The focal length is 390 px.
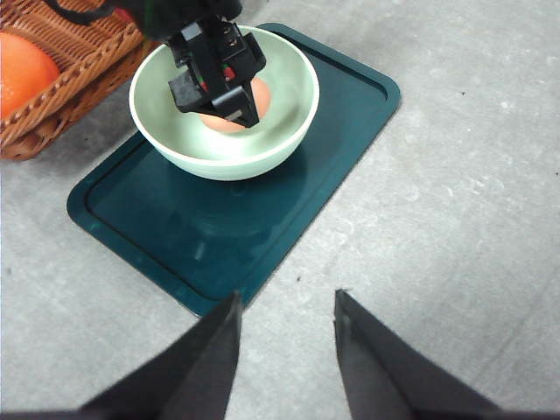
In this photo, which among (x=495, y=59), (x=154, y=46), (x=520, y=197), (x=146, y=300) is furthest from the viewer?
(x=495, y=59)

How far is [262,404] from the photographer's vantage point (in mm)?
248

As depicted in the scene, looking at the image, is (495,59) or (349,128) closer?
(349,128)

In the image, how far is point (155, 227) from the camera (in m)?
0.296

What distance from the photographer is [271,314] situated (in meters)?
0.273

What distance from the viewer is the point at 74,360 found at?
0.837 ft

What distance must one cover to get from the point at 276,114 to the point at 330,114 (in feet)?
0.183

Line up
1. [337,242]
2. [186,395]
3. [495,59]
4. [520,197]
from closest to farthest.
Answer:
[186,395]
[337,242]
[520,197]
[495,59]

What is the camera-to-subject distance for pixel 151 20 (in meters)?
0.209

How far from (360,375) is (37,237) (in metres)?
0.284

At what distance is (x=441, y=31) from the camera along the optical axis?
16.23 inches

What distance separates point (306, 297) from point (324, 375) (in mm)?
51

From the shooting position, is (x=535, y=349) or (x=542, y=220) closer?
(x=535, y=349)

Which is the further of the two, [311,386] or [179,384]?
[311,386]

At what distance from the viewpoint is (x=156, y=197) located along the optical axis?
0.308 m

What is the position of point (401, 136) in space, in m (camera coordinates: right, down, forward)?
(0.100, -0.064, 0.348)

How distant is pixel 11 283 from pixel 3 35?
18.7cm

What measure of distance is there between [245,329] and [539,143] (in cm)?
29.7

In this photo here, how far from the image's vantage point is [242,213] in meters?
0.304

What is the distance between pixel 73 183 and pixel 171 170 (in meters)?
0.076

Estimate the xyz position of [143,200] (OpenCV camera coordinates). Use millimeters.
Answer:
(-111, -6, 306)

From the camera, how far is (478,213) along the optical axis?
0.315 metres

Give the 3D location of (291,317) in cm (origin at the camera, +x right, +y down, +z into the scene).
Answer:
(0.3, 7.5, 27.3)
